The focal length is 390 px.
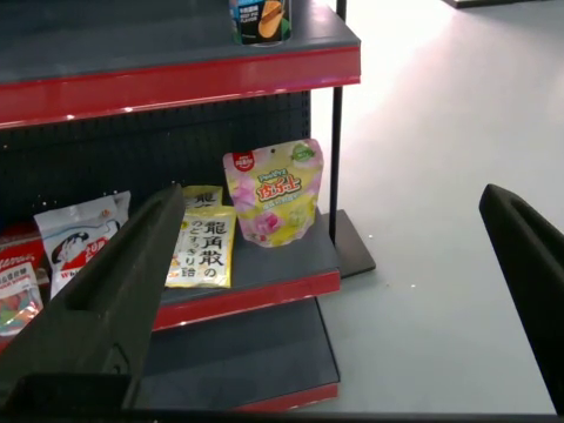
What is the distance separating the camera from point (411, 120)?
77.22 inches

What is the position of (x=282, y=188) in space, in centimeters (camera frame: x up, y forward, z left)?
(4.0, 68.6, -0.3)

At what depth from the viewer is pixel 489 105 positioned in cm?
205.4

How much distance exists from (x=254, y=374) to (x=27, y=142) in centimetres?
73.6

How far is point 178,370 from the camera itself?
1020 millimetres

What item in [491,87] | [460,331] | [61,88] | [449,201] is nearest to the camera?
[61,88]

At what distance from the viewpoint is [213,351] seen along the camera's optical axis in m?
1.052

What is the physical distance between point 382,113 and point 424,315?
116.5 cm

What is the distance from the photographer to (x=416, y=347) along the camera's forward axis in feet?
3.756

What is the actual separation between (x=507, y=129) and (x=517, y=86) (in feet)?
1.534

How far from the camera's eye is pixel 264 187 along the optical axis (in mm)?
679

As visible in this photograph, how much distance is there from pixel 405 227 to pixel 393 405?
689 mm

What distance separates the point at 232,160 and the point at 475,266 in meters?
1.086

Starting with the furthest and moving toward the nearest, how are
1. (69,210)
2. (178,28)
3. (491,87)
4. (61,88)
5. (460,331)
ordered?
1. (491,87)
2. (460,331)
3. (69,210)
4. (178,28)
5. (61,88)

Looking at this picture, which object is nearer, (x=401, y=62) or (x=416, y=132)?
(x=416, y=132)

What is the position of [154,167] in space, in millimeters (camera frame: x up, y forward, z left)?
(93, 838, 269)

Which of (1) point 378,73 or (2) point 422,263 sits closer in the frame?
(2) point 422,263

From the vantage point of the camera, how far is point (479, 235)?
1449 millimetres

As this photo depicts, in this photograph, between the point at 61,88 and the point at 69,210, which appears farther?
the point at 69,210

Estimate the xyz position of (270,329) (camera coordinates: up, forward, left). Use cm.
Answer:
(-33.5, 109.2, 2.8)

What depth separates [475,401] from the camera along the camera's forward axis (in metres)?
1.036

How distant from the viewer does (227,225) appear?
2.568ft

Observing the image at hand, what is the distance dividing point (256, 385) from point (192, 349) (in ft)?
0.671
